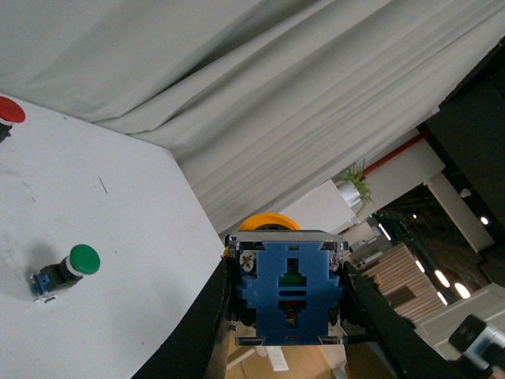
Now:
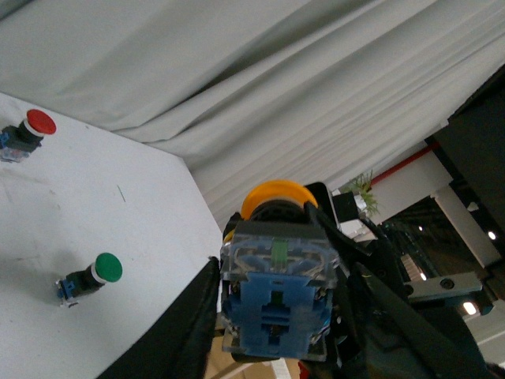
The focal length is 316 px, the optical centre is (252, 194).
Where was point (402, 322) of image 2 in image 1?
on the gripper
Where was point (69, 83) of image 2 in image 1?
[40, 70]
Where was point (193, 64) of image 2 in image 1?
[172, 48]
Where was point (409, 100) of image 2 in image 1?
[399, 86]
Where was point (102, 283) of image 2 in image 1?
[79, 276]
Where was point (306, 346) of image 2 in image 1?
moved
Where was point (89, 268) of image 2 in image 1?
[64, 260]
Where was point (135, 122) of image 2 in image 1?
[116, 112]
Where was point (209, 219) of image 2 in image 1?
[199, 213]
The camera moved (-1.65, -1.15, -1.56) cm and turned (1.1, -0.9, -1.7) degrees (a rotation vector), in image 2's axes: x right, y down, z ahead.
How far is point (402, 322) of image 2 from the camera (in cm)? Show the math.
In image 1: it moves with the camera, so can't triangulate
Estimated depth ~ 7.2 cm
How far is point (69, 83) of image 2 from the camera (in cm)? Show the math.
In image 1: (40, 70)
Lens distortion: small
Without the rotation = (40, 70) rotated by (-1.1, 0.9, 1.7) degrees = (52, 72)
Parallax in x = 52 - 69 = -17 px
Pixels from centre = 52 - 252 = -200 px
Depth = (focal length * move right - pixels from centre * move ahead) / parallax = (316 * (-1.65) - (-200) * (-1.56)) / (-17) = (-521.4 - 312) / (-17) = -833.4 / (-17) = 49.0 cm
